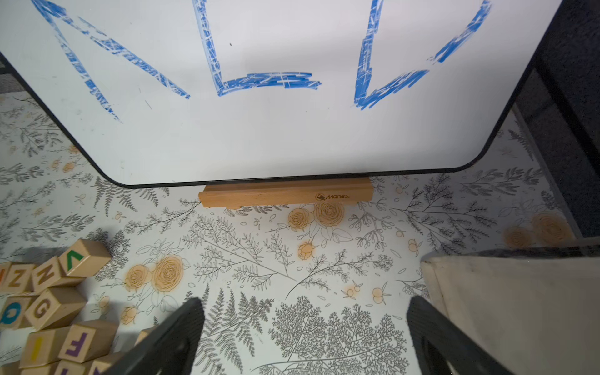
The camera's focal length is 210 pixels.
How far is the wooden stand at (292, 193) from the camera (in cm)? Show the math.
Actual size ≈ 18.9 cm
Opposite edges: (199, 198), (372, 189)
Size in the image = √((372 − 199)² + (198 − 189)²) = 173 px
Depth = focal length × actual size ÷ size in the image = 210 × 18.9 ÷ 173 = 22.9 cm
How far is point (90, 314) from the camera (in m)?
0.252
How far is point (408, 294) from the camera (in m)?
0.235
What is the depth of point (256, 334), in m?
0.232
